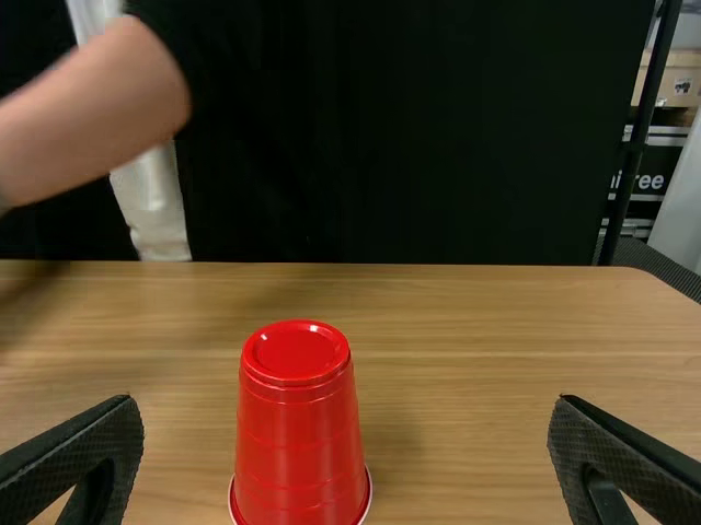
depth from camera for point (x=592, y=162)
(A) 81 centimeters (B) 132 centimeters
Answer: (A) 81 centimeters
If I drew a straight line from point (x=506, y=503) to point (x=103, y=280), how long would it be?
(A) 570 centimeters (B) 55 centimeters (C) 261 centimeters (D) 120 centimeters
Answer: (B) 55 centimeters
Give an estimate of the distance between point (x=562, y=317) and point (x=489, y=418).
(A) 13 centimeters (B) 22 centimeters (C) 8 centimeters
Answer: (B) 22 centimeters
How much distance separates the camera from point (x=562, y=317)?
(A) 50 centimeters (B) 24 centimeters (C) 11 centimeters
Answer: (A) 50 centimeters
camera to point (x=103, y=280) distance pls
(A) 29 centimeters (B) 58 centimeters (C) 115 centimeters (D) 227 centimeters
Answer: (B) 58 centimeters
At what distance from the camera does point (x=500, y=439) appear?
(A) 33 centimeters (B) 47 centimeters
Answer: (A) 33 centimeters
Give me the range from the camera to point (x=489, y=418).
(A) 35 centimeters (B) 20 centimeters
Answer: (A) 35 centimeters
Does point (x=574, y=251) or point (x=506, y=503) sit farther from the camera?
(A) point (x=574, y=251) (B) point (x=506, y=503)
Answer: (A) point (x=574, y=251)
